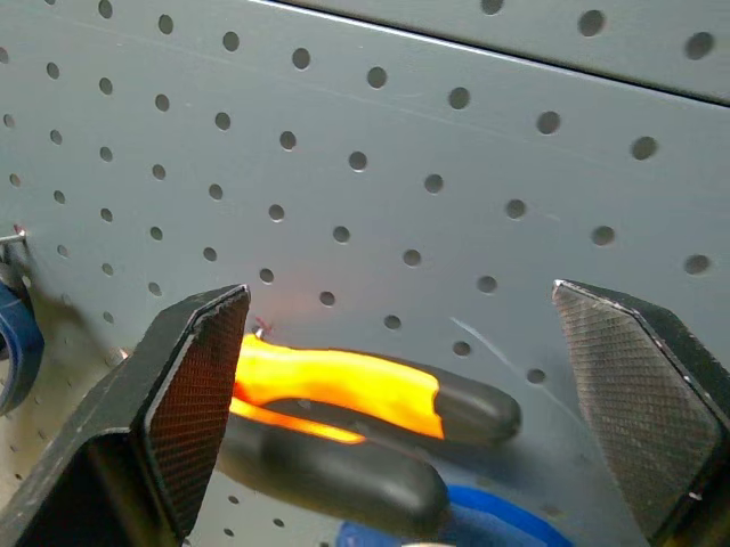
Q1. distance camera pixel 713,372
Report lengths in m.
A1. 0.065

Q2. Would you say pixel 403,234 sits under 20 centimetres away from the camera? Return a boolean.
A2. True

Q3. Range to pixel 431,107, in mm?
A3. 131

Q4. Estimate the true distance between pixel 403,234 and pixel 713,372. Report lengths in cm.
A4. 9.5

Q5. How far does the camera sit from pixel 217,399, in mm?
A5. 81

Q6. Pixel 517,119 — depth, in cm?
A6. 12.5

